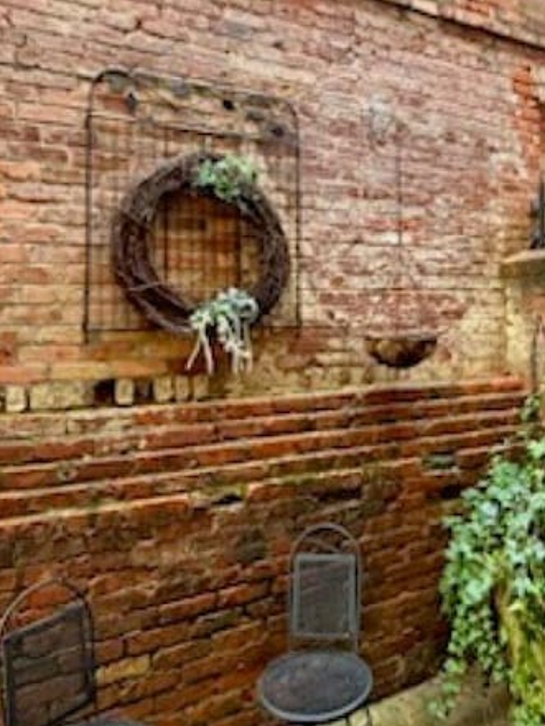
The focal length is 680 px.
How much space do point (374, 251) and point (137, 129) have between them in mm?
1328

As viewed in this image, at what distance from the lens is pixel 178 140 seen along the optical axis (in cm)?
303

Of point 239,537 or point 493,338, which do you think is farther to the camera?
point 493,338

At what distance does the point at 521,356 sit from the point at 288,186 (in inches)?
68.9

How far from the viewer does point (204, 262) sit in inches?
123

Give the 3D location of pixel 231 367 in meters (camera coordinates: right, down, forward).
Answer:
(-0.18, 0.01, 3.19)

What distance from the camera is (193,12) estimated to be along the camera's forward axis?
9.94ft

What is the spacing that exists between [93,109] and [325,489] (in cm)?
199

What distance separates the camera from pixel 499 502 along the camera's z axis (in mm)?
3427

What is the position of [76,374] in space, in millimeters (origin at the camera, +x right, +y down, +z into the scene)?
(-783, 30, 2909)

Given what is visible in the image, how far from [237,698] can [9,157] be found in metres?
2.46

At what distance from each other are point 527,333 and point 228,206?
194cm

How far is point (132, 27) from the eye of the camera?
2.93 m

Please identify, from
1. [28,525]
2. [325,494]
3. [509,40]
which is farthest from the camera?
[509,40]

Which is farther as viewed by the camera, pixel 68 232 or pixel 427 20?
pixel 427 20

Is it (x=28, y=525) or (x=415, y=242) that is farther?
(x=415, y=242)

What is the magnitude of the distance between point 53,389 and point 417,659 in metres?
2.24

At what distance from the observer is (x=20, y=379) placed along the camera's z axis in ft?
9.27

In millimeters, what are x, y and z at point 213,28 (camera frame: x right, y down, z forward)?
(-278, -1570, 3073)

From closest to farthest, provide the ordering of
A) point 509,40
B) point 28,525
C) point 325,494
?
point 28,525 < point 325,494 < point 509,40

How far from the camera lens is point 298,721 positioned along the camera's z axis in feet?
8.19

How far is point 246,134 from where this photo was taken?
124 inches

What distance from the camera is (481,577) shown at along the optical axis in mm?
3228
